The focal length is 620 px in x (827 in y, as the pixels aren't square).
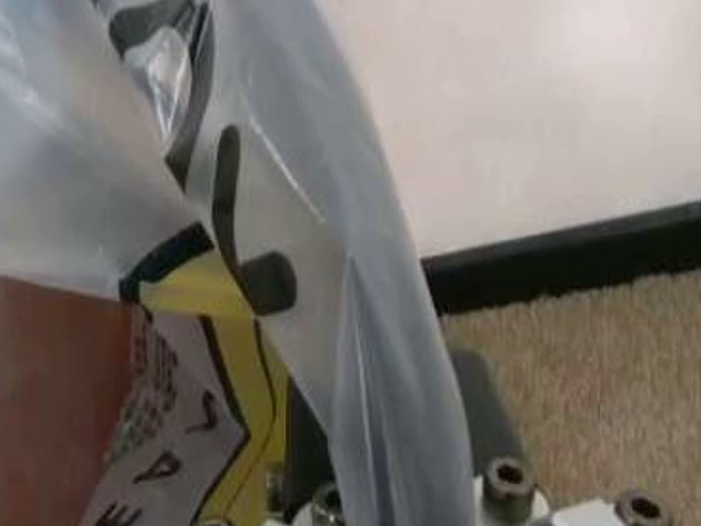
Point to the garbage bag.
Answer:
(275, 239)

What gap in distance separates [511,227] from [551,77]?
0.10m

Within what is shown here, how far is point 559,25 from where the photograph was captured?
1.285ft

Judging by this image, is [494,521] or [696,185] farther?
[696,185]

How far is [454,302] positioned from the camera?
512mm

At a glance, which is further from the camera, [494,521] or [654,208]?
[654,208]

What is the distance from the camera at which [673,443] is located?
1.390ft

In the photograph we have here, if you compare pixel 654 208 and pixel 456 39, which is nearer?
pixel 456 39

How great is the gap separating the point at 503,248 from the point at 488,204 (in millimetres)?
34

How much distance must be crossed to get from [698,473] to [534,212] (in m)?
0.17

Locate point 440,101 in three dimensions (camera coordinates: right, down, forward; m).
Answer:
(0.058, -0.078, 0.421)

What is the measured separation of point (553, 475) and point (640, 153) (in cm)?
17.6

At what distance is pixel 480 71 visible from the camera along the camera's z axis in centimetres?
40.8

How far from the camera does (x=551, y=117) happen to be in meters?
0.43

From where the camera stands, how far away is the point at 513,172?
1.481 feet

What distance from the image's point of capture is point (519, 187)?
0.46 meters

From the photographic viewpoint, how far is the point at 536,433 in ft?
1.48

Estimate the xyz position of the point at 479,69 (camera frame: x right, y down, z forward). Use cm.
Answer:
(8.0, -9.1, 40.8)
